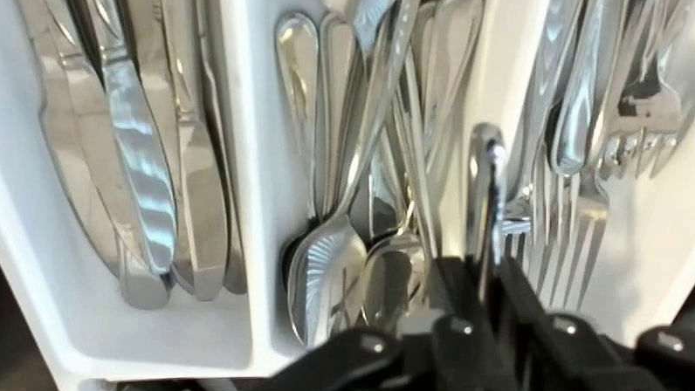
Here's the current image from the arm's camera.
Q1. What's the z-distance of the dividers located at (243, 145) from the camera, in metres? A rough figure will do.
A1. 0.23 metres

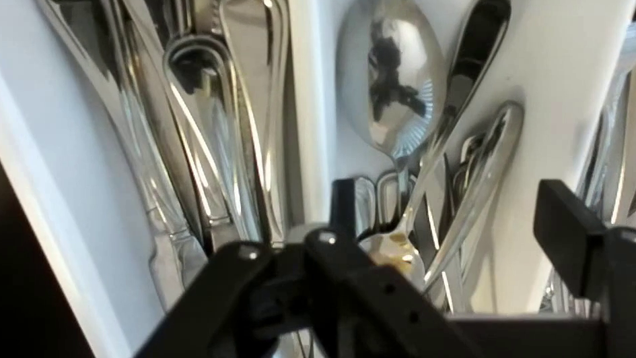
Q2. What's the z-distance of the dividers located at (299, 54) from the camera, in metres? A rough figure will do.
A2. 0.16 metres

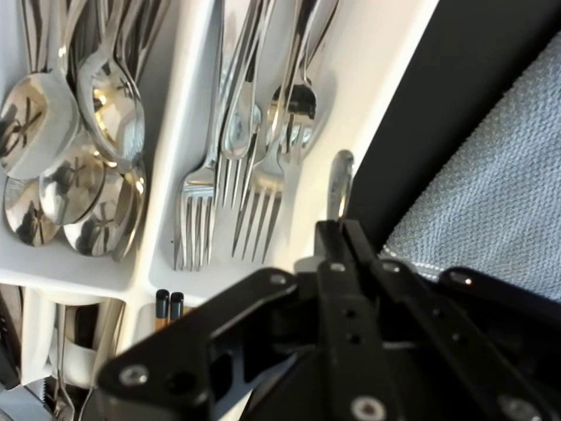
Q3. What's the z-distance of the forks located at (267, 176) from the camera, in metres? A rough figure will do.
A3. 0.26 metres

